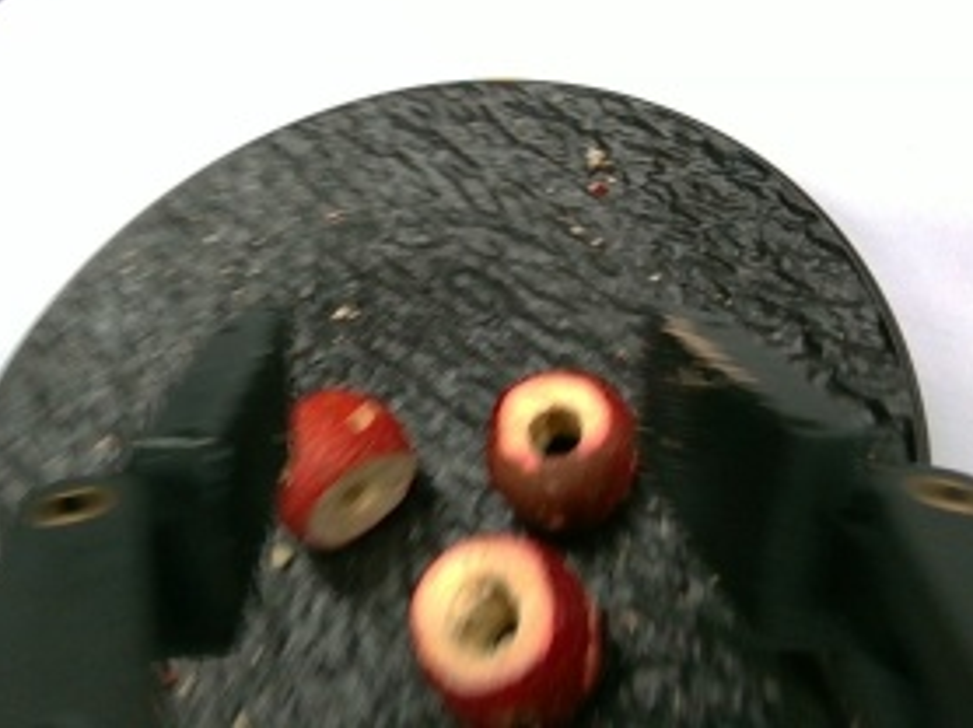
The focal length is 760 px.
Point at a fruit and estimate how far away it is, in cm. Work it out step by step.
Position in the image: (505, 621)
Edges: (411, 631), (600, 631)
Size in the image = 600 - 411 = 189 px
True size: about 3.0 cm
Distance from the camera = focal length * true size / size in the image = 760 * 3.0 / 189 = 12.1 cm
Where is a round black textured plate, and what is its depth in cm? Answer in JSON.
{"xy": [470, 222], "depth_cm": 19.9}
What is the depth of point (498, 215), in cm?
19.7
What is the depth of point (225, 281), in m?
0.213
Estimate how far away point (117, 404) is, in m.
0.197
